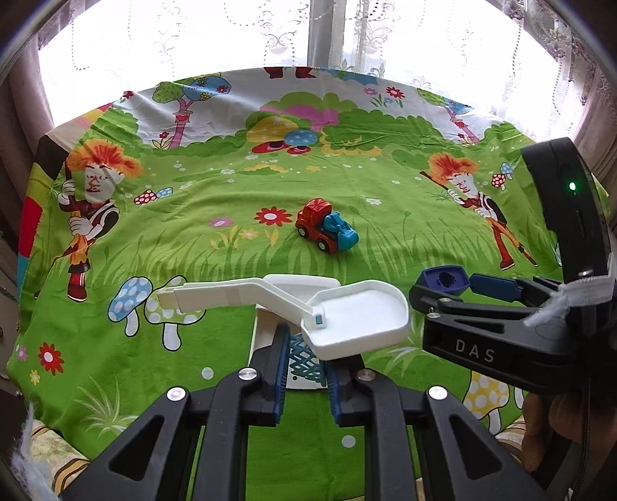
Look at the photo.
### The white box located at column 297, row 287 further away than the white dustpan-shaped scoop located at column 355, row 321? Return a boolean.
true

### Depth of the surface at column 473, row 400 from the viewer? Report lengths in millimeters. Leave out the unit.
139

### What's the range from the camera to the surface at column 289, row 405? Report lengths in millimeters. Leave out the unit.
144

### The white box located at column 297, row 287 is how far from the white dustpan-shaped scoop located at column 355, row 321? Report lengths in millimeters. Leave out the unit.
87

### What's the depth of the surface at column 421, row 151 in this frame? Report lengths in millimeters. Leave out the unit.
367

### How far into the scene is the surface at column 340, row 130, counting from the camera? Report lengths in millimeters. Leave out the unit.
378

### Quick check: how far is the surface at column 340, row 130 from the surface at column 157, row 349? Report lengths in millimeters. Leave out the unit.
426

